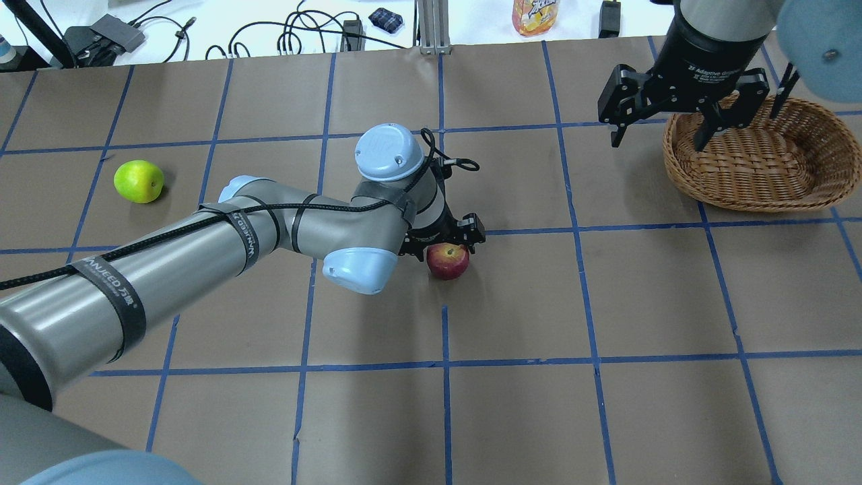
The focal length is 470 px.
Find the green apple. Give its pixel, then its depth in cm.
(140, 181), 89.5 cm
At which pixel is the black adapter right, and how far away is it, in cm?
(609, 13), 116.7 cm
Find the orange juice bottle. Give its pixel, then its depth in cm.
(531, 18), 113.8 cm
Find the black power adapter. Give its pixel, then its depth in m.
(353, 36), 1.184 m
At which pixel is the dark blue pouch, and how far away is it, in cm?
(390, 21), 120.4 cm
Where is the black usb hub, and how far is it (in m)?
(100, 44), 1.228 m
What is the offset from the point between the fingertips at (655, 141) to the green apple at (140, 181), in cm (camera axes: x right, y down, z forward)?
-81.6, 0.1, 34.8
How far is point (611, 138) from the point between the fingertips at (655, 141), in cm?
5.4
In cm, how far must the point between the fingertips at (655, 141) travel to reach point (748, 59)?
15.5
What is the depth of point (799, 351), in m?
0.77
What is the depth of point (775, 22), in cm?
28.1
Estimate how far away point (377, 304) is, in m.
0.83
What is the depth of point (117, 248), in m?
0.38
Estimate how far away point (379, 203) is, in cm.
53.3
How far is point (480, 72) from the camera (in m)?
1.04
